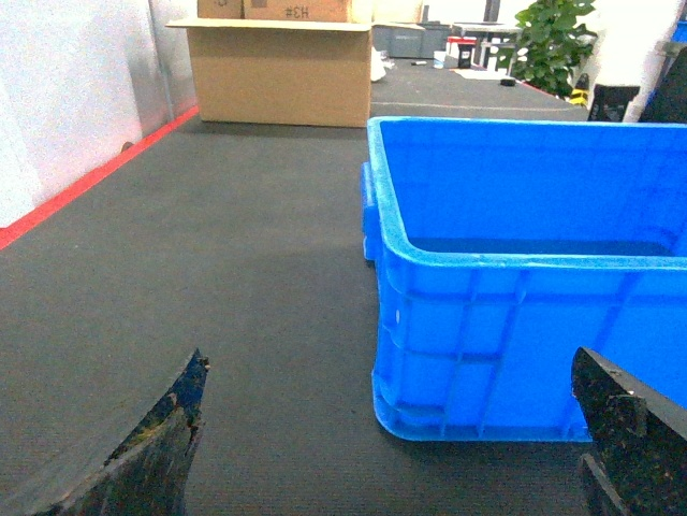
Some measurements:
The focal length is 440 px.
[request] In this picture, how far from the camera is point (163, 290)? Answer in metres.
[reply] 0.494 m
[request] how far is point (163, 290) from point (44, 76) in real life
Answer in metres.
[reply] 0.500 m
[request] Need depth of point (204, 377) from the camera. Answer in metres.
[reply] 0.099 m
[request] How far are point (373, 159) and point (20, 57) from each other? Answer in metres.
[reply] 0.640 m
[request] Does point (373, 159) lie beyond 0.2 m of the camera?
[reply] yes
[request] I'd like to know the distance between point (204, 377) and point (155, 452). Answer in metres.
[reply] 0.024 m
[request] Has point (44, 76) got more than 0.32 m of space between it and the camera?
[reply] yes
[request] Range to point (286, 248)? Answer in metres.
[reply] 0.584 m
